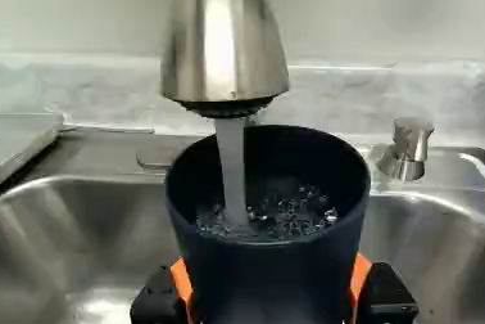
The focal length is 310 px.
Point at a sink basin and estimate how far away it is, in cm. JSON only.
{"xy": [16, 261], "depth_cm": 34.5}
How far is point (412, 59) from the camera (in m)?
0.384
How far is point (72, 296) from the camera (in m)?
0.420
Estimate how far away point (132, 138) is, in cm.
42.3
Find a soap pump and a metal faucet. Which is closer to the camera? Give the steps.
Soap pump: at (406, 148), depth ≈ 33.2 cm
Metal faucet: at (223, 36), depth ≈ 11.0 cm
Comparison: 11.0 < 33.2
Answer: metal faucet
